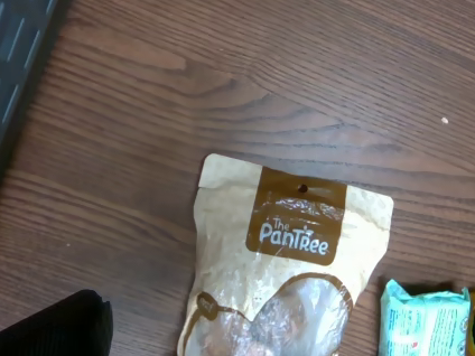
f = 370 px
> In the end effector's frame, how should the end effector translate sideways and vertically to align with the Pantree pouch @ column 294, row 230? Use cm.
Right 1.0 centimeters, down 7.7 centimeters
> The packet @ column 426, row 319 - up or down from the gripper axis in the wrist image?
Down
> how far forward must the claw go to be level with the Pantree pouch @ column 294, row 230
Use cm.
15.7 centimeters
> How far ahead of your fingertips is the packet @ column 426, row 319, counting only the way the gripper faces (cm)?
14.2 centimeters
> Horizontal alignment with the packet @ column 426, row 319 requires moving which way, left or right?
Right
